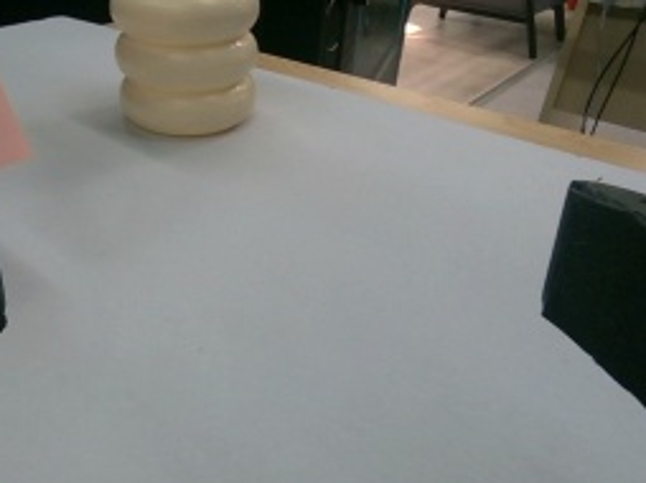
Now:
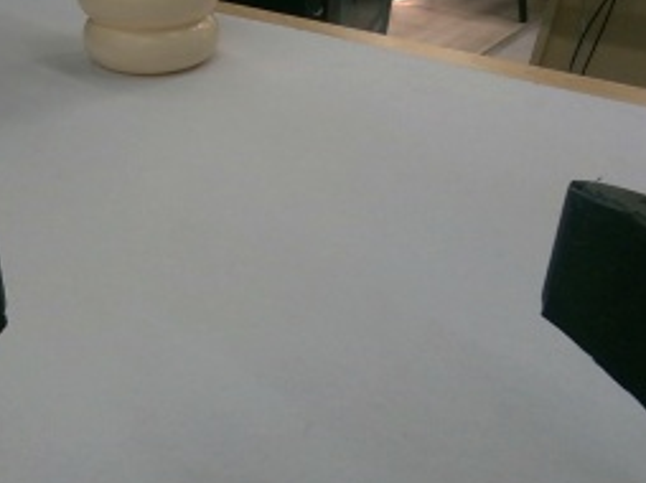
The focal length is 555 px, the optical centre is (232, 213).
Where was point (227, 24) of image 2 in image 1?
[262, 81]
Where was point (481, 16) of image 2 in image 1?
[491, 52]
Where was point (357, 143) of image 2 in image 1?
[402, 221]
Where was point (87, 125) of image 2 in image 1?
[126, 193]
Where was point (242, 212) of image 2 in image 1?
[293, 300]
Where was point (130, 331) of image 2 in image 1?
[189, 443]
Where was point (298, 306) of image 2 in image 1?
[360, 417]
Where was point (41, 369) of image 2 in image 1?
out of view
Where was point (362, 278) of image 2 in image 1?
[423, 384]
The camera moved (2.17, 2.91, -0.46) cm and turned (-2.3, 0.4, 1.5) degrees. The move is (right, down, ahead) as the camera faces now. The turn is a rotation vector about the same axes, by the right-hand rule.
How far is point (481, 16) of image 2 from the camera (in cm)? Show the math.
Same point in image 1: (491, 52)
Lens distortion: small
Without the rotation = (491, 52) rotated by (2.3, -0.4, -1.5) degrees = (485, 21)
Parallax in y = 21 - 16 = 5 px, too small to triangulate
Depth by eye: about 317.7 cm
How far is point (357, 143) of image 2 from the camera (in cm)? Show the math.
Same point in image 1: (402, 221)
Lens distortion: small
Without the rotation = (402, 221) rotated by (2.3, -0.4, -1.5) degrees = (398, 194)
Parallax in y = 194 - 143 = 51 px
Pixels from centre = 194 - 213 = -19 px
Depth = (focal length * move down - pixels from centre * move ahead) / parallax = (555 * 2.91 - (-19) * (-0.46)) / 51 = (1615.05 - 8.74) / 51 = 1606.31 / 51 = 31.5 cm
